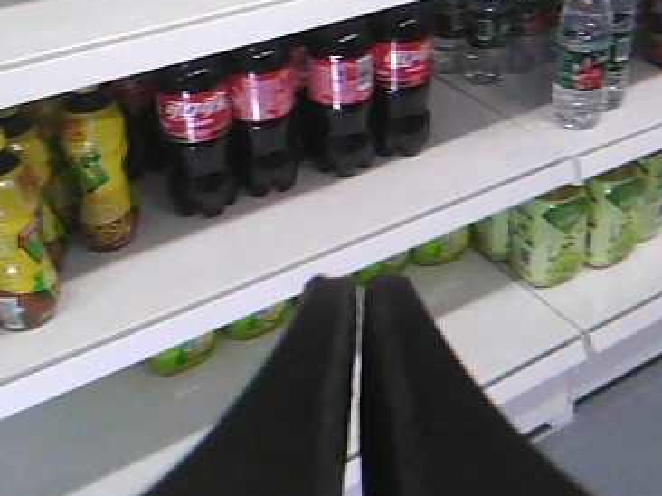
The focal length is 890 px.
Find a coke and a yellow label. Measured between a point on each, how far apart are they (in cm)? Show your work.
Coke: at (194, 111), depth: about 95.3 cm
Yellow label: at (2, 210), depth: about 80.0 cm
Difference across the image: about 16.8 cm
Depth difference = 95.3 - 80.0 = 15.3 cm
Distance = sqrt(difference across the image^2 + depth difference^2) = sqrt(16.8^2 + 15.3^2) = 22.7 cm
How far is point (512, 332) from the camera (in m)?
1.21
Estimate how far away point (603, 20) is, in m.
1.11
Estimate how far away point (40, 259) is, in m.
0.84
